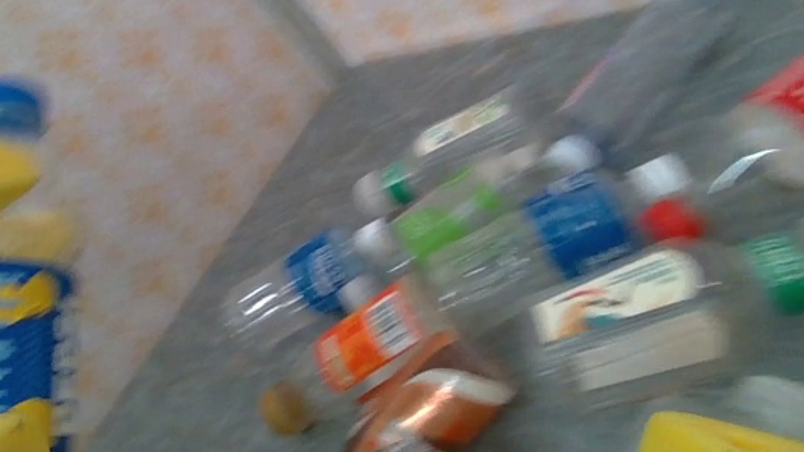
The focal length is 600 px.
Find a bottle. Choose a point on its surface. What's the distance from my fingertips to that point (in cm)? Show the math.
Where the fingertips would meet: pixel (342, 440), depth ≈ 9.3 cm
Bottle: pixel (322, 279), depth ≈ 48.3 cm
Ahead = object depth − fingertip depth = 48.3 − 9.3 = 39.0 cm
Right of the fingertips ≈ -1.5 cm
Down from the fingertips ≈ 1.5 cm
Distance = √(ahead² + right² + down²) = √(39.0² + (-1.5)² + 1.5²) = 39.1 cm
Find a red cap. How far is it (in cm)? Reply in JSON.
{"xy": [671, 218], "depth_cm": 32.6}
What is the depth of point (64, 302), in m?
0.24
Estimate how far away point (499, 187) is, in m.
0.41
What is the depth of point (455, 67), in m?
0.66
